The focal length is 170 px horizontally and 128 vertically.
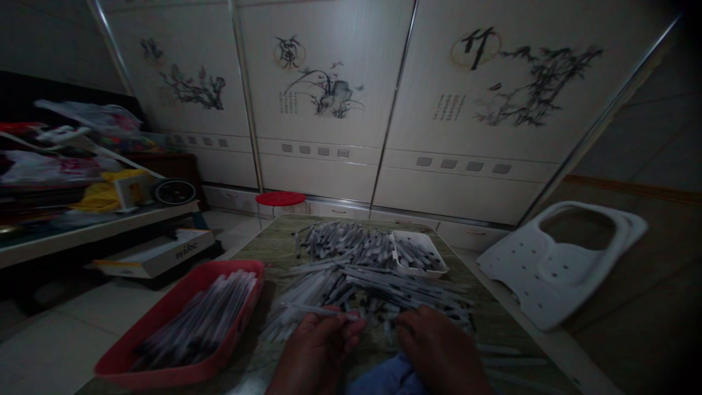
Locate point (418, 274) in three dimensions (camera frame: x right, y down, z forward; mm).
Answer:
(156, 225, 414)

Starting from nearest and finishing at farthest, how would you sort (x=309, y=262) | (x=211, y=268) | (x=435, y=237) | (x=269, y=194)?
(x=211, y=268) < (x=309, y=262) < (x=435, y=237) < (x=269, y=194)

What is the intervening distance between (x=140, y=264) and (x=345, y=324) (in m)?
1.11

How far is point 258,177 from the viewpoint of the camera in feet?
5.05

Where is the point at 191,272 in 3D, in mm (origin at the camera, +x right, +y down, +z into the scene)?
(-325, 188, 355)

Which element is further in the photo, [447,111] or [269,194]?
[269,194]

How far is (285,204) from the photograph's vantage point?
48.37 inches

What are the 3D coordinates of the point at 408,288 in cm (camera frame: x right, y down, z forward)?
(12.8, 25.9, 39.8)

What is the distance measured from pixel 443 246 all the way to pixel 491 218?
2.839ft

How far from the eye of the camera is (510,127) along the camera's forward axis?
3.070 feet

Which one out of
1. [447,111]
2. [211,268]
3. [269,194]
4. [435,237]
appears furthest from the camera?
[269,194]

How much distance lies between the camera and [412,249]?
0.51 meters

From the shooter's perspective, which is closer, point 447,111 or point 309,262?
point 309,262

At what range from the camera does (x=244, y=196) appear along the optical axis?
1622 mm

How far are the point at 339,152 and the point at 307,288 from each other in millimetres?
1139

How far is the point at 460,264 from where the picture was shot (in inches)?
21.16

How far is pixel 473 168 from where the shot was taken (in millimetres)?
1090

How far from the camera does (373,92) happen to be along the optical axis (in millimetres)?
1017

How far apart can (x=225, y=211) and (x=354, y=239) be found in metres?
1.87

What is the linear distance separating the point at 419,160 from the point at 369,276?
1.01m

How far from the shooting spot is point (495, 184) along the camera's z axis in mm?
1119

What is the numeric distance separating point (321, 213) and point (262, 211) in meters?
0.55

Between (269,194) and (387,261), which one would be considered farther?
(269,194)
